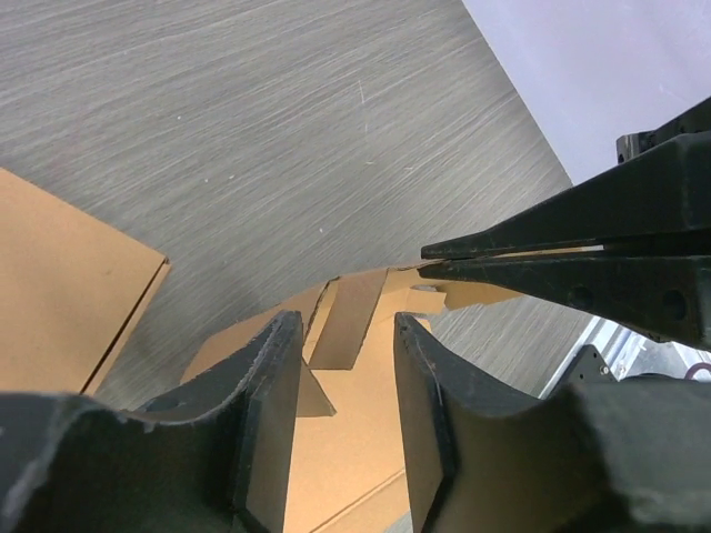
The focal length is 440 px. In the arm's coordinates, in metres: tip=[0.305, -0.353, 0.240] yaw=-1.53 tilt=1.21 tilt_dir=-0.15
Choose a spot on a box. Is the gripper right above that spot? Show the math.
Box: at (80, 282)
Going straight down, the gripper lands at: (311, 333)
Gap right in the picture ≈ -0.098 m
Gap up in the picture ≈ 0.046 m
Picture right, in the arm's axes = (cos(yaw), sin(yaw)) = (cos(-1.53), sin(-1.53)) = (0.041, -0.999)
Picture up, in the arm's axes = (-sin(yaw), cos(yaw)) = (0.999, 0.041)
Move = gap right · picture right + gap up · picture up = -0.098 · (0.041, -0.999) + 0.046 · (0.999, 0.041) = (0.042, 0.100) m
Target = tip + move = (0.305, -0.353) + (0.042, 0.100) = (0.347, -0.253) m
Distance to move = √(0.042² + 0.100²) = 0.108 m
Lined up (within 0.02 m)? 0.108 ≥ 0.02, so no
